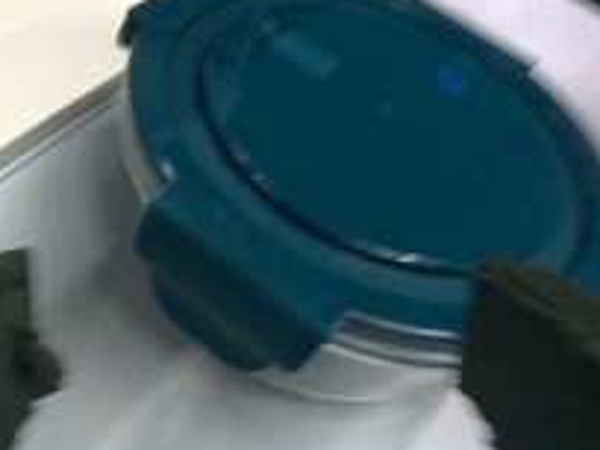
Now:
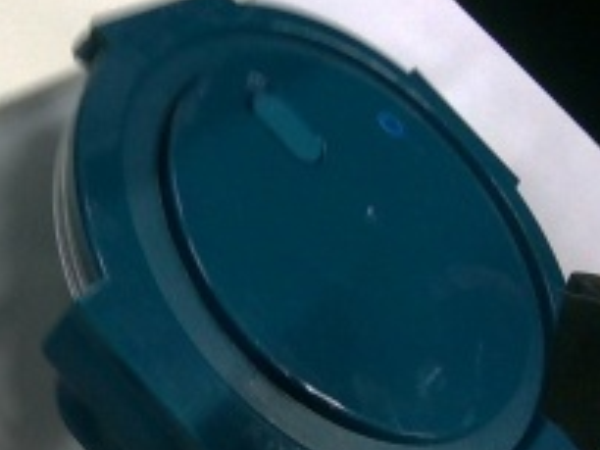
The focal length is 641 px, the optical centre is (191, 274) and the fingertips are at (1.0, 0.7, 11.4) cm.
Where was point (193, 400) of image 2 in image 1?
[254, 256]
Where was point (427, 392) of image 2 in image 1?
[470, 237]
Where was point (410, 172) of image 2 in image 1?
[420, 72]
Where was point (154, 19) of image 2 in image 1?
out of view
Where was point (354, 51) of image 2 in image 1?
out of view
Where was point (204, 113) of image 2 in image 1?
[229, 56]
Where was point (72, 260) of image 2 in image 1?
[145, 183]
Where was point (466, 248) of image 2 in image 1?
[484, 124]
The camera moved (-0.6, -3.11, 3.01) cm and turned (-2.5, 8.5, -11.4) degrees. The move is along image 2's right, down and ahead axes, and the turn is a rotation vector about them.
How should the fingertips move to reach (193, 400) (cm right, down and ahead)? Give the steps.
Same point in image 1: (254, 256)
Lens distortion: small
Without the rotation = (254, 256) rotated by (2.5, -8.5, 11.4) degrees = (164, 232)
Disparity in y = 232 - 400 = -168 px
Pixels from centre = 232 - 274 = -42 px
Depth = (focal length * move down - pixels from centre * move ahead) / disparity = (641 * (-3.11) - (-42) * 3.01) / (-168) = (-1993.51 - (-126.42)) / (-168) = -1867.09 / (-168) = 11.1 cm
Right of the camera = (x - centre x) * depth / focal length = (193 - 191) * 11.1 / 641 = 0.0 cm
Down from the camera = (y - centre y) * depth / focal length = (400 - 274) * 11.1 / 641 = 2.2 cm
Offset = (right, down, depth) - fingertips = (0.0, 2.2, 11.1) - (1.0, 0.7, 11.4) = (-1.0, 1.5, -0.3) cm
Would closing now pinch that exact spot? maybe
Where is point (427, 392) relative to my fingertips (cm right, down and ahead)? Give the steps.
Same point in image 1: (470, 237)
Lens distortion: small
Without the rotation = (470, 237) rotated by (2.5, -8.5, 11.4) degrees = (368, 256)
Disparity in y = 256 - 392 = -136 px
Pixels from centre = 256 - 274 = -18 px
Depth = (focal length * move down - pixels from centre * move ahead) / disparity = (641 * (-3.11) - (-18) * 3.01) / (-136) = (-1993.51 - (-54.18)) / (-136) = -1939.33 / (-136) = 14.3 cm
Right of the camera = (x - centre x) * depth / focal length = (427 - 191) * 14.3 / 641 = 5.3 cm
Down from the camera = (y - centre y) * depth / focal length = (392 - 274) * 14.3 / 641 = 2.6 cm
Offset = (right, down, depth) - fingertips = (5.3, 2.6, 14.3) - (1.0, 0.7, 11.4) = (4.3, 1.9, 2.9) cm
Would closing now pinch that exact spot? no
